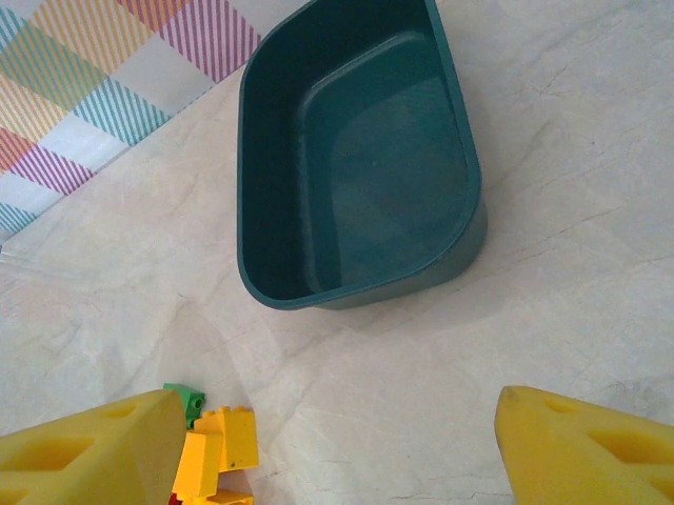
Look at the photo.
Give me the depth of the yellow brick at pixel (225, 443). Give it in millimetres. 283
how far away is the surface at (88, 269) from the camera in this shot
Give it in millimetres. 536
How far into the scene is the surface at (376, 338), counting from the camera in millimetres? 278
